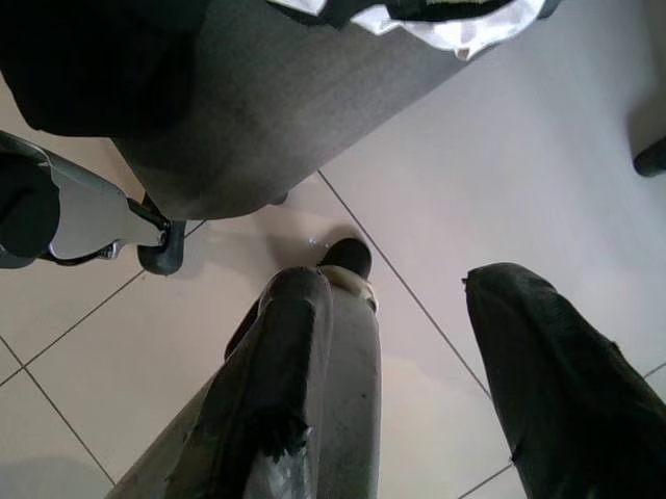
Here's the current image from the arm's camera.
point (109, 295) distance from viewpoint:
27.3 in.
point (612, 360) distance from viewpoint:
2.6 in.
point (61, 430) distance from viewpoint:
29.0 in.
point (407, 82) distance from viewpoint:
11.3 in.
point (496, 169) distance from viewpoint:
22.8 in.
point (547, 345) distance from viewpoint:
2.7 in.
